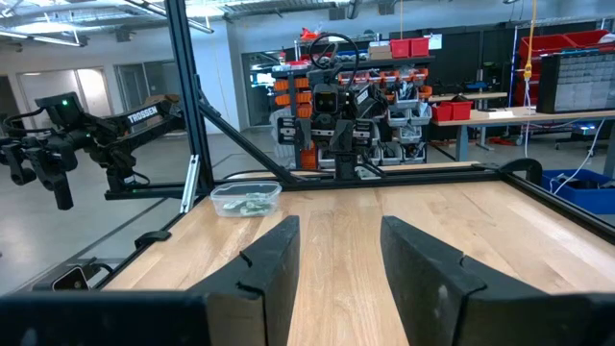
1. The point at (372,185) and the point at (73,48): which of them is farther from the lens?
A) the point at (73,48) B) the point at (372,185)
A) the point at (73,48)
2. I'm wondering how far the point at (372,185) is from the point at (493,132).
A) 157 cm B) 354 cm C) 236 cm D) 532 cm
B) 354 cm
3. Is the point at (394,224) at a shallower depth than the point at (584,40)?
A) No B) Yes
B) Yes
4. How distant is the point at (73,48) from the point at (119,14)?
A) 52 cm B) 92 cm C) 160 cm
B) 92 cm
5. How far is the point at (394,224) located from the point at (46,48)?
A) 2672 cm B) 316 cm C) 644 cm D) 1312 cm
C) 644 cm
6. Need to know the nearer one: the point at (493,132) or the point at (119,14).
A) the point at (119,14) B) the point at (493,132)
B) the point at (493,132)
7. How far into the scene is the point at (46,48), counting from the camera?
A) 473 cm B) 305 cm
A) 473 cm
